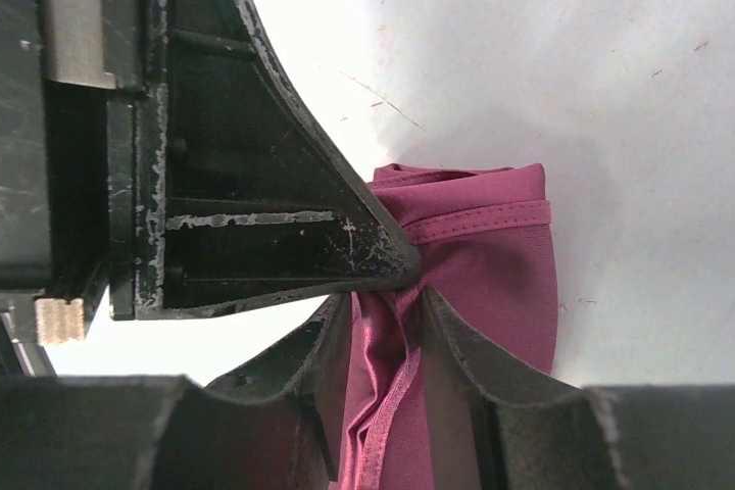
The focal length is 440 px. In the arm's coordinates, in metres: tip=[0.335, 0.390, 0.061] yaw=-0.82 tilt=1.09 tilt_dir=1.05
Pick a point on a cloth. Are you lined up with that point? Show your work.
Cloth: at (474, 214)
Going straight down, the gripper lands at: (385, 295)
Gap right in the picture ~ 0.031 m
Gap up in the picture ~ 0.026 m
Picture right, in the arm's axes = (cos(yaw), sin(yaw)) = (cos(-0.82), sin(-0.82)) = (0.682, -0.731)
Picture up, in the arm's axes = (-sin(yaw), cos(yaw)) = (0.731, 0.682)
Move = gap right * picture right + gap up * picture up = 0.031 * (0.682, -0.731) + 0.026 * (0.731, 0.682) = (0.040, -0.005) m
Goal = tip + move = (0.335, 0.390) + (0.040, -0.005) = (0.375, 0.385) m
Length of the move = sqrt(0.040**2 + (-0.005)**2) = 0.040 m
Lined up (within 0.02 m)? 0.040 >= 0.02, so no
